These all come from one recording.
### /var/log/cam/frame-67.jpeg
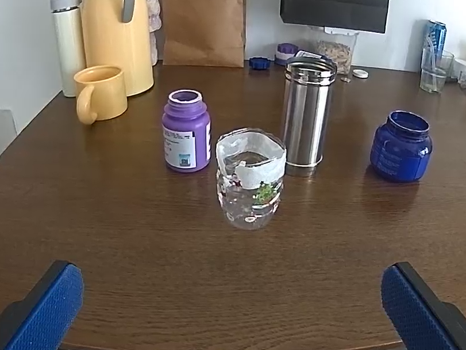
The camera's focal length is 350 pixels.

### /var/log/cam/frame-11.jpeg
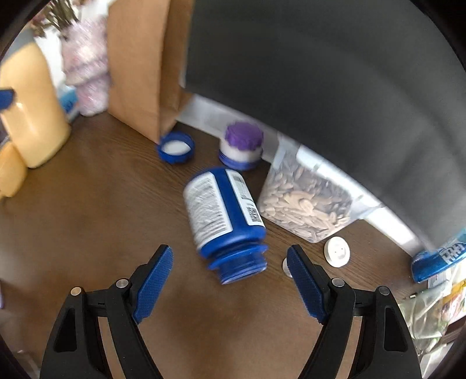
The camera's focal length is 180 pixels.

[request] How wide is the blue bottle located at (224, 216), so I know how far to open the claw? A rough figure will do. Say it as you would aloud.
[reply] six centimetres
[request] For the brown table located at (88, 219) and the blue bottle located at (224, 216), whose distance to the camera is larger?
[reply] the brown table
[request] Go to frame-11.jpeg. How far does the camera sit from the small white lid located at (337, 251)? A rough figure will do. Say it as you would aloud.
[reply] nineteen centimetres
